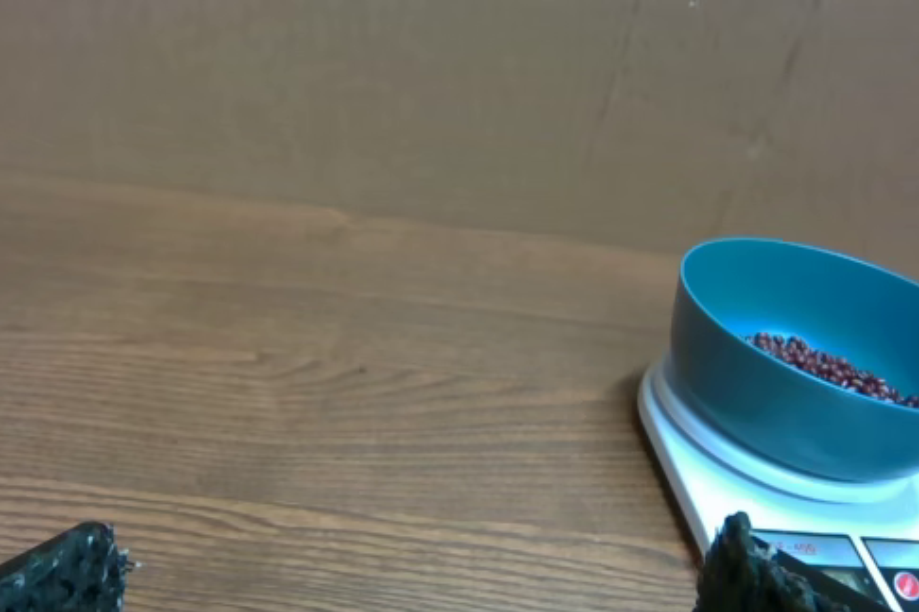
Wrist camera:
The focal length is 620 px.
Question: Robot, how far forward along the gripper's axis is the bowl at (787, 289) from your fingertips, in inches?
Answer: Close to 11.8 inches.

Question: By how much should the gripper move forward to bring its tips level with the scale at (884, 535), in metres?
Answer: About 0.159 metres.

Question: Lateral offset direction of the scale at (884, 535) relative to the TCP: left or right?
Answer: For the scale at (884, 535), it's right.

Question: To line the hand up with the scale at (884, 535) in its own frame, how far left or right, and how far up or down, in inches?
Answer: It's 9.1 inches right and 5.8 inches down in the gripper's frame.

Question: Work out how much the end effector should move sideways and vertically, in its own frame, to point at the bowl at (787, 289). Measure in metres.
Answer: In the gripper's frame, pointing the fingers straight at the bowl at (787, 289) calls for a shift of 0.236 metres right and 0.072 metres down.

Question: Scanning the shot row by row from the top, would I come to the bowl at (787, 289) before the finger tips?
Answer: Yes.

